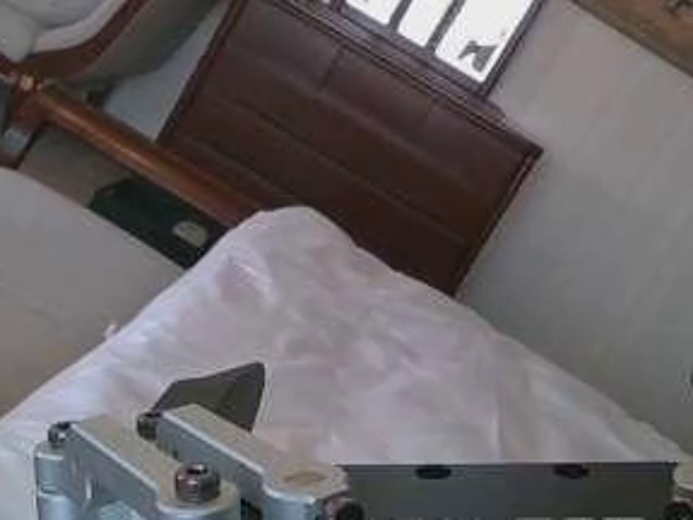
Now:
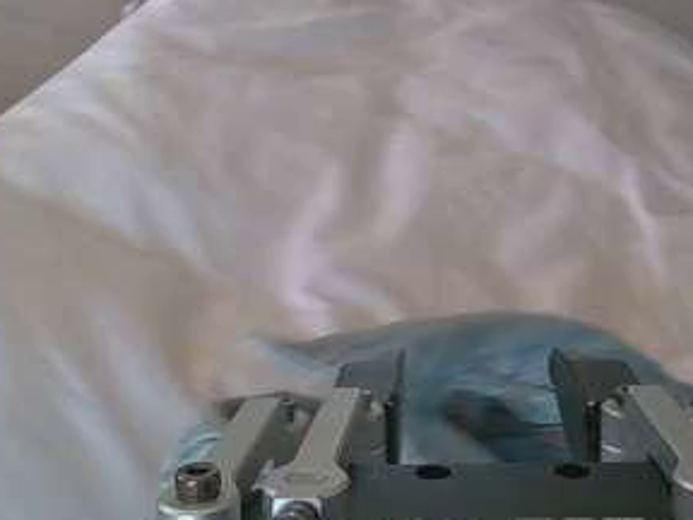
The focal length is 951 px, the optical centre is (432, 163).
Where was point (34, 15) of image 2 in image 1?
[32, 303]
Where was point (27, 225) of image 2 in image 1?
out of view
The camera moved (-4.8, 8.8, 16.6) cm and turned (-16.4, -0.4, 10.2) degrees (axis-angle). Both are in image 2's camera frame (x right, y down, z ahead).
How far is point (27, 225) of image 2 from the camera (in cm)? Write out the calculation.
In image 1: out of view, so can't triangulate
Estimated depth ≈ 43.6 cm
